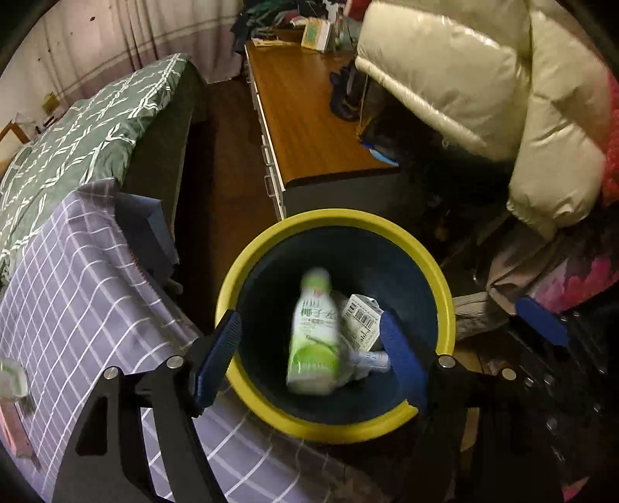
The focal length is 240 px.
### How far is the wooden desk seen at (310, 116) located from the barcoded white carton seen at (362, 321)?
535 mm

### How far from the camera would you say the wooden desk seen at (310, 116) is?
About 569 mm.

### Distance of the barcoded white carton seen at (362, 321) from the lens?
Depth: 327 mm.

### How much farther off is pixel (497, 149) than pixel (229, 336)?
I'd say 63 mm.

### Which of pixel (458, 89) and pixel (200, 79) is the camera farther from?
The more distant is pixel (200, 79).

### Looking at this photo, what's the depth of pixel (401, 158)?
Somewhere near 404 mm.

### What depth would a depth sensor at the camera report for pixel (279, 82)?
The depth is 697 mm.

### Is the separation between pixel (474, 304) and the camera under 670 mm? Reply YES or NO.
YES.

